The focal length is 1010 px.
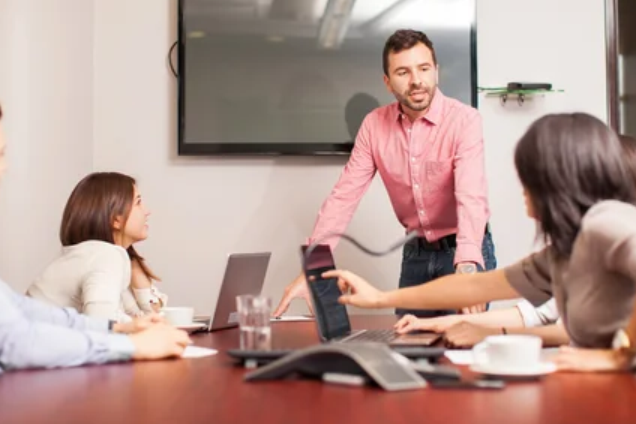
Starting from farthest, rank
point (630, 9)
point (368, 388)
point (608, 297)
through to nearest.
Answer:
1. point (630, 9)
2. point (608, 297)
3. point (368, 388)

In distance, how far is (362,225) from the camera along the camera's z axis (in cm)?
430

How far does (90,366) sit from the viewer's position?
6.10 ft

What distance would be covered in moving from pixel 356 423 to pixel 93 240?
1.62 m

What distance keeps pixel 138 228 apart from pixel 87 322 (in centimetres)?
84

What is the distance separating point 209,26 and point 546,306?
2201mm

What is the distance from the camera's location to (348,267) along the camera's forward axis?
14.2 ft

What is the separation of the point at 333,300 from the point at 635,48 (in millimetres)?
6912

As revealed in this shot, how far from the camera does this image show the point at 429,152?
11.9 feet

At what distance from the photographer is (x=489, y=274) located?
2.32m

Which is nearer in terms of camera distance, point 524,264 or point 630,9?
point 524,264

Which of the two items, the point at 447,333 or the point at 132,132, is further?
the point at 132,132

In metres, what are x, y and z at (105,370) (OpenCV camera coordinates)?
(-0.38, 0.29, 1.81)

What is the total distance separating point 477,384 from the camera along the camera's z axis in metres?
1.58

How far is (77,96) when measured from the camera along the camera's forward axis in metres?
4.16

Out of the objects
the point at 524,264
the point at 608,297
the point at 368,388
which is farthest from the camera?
the point at 524,264

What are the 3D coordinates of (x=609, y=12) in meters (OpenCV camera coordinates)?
(1.26, -0.86, 4.35)

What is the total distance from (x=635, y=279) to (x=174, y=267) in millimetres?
2741

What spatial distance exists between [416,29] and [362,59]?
0.26 m

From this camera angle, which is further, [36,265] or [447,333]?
[36,265]

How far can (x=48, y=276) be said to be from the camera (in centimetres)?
260

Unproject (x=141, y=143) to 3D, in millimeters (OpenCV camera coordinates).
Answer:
(-753, -295, 4302)

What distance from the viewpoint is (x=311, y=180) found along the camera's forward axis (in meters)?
4.32
